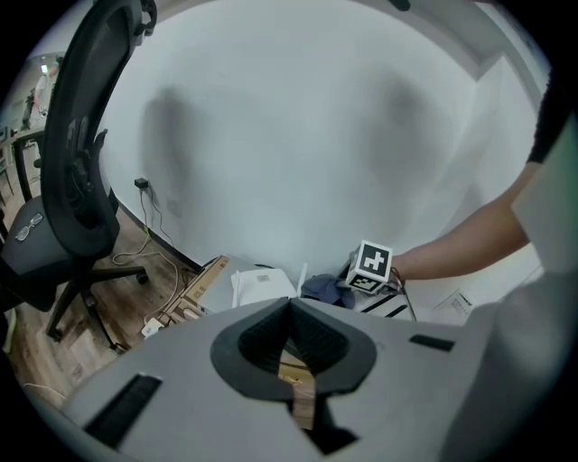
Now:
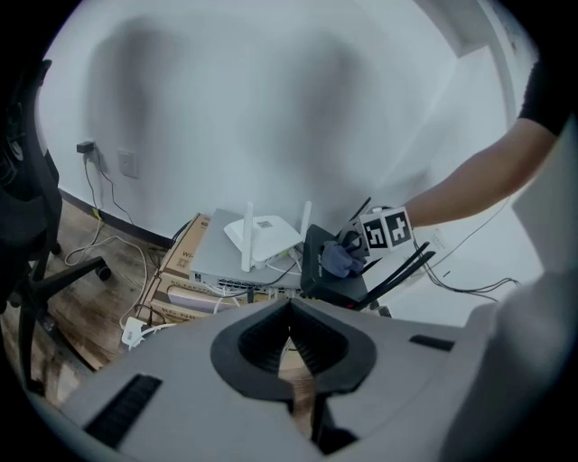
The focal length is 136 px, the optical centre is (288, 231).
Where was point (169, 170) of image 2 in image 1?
[203, 219]
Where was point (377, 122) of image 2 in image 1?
[382, 184]
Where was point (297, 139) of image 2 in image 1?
[299, 207]
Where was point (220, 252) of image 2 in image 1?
[223, 295]
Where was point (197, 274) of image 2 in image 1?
[202, 308]
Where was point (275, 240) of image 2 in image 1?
[266, 294]
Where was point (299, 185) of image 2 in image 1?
[302, 245]
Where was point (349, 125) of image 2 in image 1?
[349, 192]
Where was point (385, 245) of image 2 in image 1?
moved
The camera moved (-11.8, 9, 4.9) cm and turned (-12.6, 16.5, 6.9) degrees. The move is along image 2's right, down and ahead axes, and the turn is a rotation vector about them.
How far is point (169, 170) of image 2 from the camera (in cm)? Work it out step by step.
Match in image 1: (203, 219)
Lens distortion: too large to triangulate
Depth by eye ~ 32.0 cm
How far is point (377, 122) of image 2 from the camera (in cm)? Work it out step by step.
Match in image 1: (382, 184)
Lens distortion: too large to triangulate
Depth by eye ~ 28.7 cm
